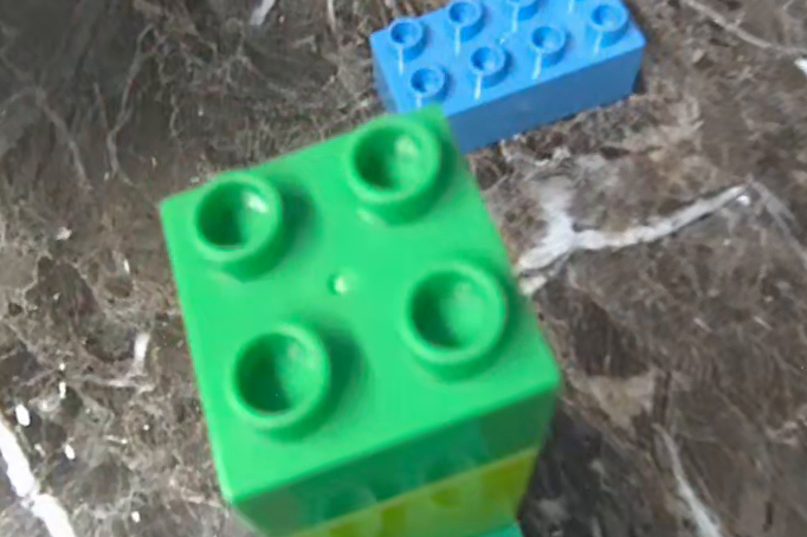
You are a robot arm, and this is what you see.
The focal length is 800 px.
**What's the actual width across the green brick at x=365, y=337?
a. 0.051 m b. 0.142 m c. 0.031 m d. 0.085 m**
c

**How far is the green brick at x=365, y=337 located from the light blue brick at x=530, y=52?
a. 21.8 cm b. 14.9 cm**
b

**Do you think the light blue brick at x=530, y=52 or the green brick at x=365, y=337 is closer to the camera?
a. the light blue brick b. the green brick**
b

